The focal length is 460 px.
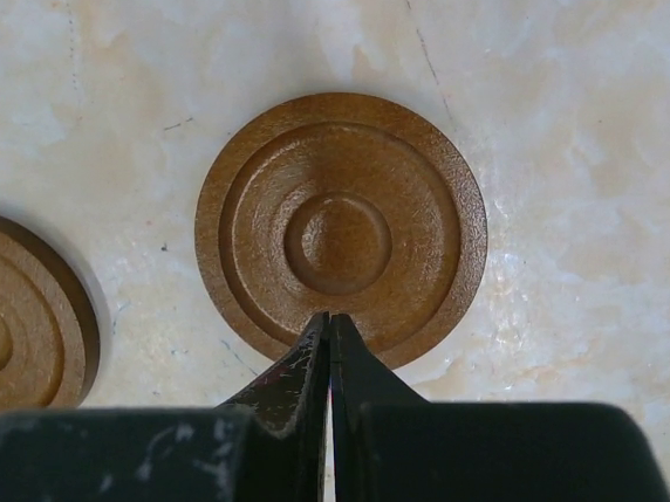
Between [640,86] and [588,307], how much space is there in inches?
3.34

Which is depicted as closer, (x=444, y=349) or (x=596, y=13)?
(x=596, y=13)

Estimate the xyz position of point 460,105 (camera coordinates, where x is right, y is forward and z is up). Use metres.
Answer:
(0.046, 0.167, 0.053)

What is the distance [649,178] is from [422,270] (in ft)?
0.301

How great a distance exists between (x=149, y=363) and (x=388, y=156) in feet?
0.444

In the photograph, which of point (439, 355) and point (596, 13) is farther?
point (439, 355)

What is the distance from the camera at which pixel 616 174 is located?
16.9 cm

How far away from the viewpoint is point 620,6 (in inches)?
6.12

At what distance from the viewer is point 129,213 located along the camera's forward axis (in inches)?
7.27

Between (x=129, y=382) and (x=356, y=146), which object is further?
(x=129, y=382)

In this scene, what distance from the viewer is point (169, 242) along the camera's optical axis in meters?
0.187

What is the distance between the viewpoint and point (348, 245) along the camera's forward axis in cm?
17.7

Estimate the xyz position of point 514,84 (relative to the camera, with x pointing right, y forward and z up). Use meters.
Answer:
(0.065, 0.164, 0.060)

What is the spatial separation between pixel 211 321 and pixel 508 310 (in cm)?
12.3

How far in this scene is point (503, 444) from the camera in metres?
0.032

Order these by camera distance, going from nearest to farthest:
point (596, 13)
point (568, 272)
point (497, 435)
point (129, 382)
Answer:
point (497, 435) < point (596, 13) < point (568, 272) < point (129, 382)

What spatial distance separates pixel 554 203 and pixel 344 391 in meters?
0.130

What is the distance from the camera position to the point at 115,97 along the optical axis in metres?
0.174

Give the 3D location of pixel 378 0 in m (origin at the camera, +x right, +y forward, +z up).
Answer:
(0.015, 0.160, 0.088)

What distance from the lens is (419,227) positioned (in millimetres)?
173

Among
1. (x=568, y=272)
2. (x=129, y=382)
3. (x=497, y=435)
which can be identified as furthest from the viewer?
(x=129, y=382)

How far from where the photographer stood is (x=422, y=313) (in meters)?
0.179

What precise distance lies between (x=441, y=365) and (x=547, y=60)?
0.124 m
